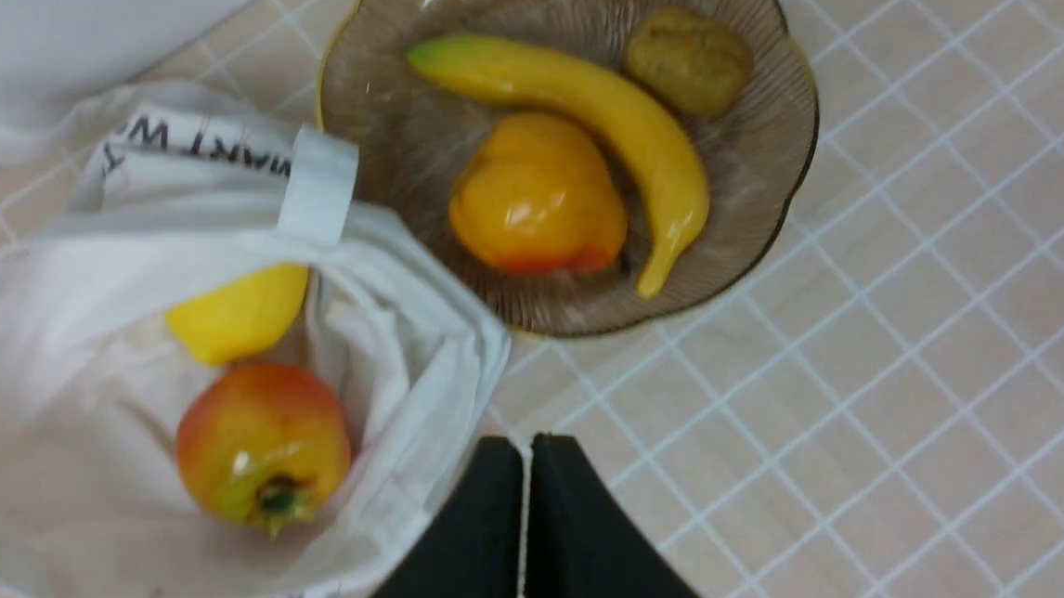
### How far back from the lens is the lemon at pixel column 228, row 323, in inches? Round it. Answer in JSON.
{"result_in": 15}

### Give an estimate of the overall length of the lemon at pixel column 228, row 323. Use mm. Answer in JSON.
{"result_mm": 59}

